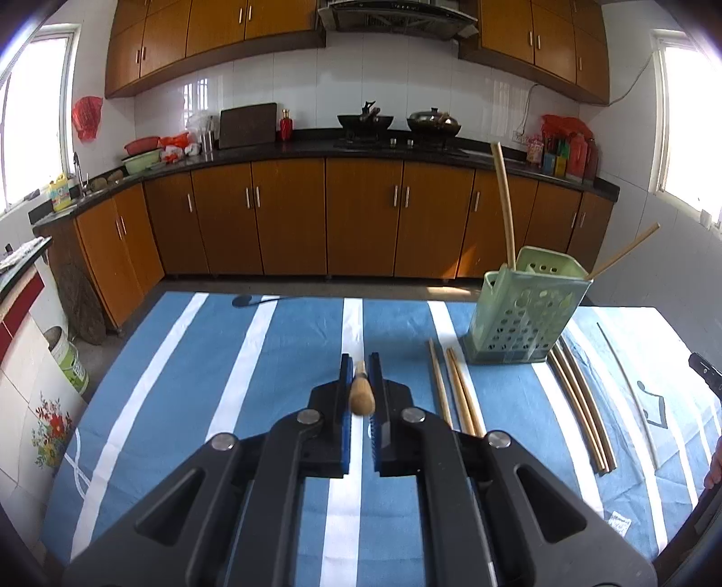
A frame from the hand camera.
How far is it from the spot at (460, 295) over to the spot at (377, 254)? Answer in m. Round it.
0.5 m.
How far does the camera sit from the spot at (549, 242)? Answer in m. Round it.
1.4 m.
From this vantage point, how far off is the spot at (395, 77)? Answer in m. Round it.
1.4 m.
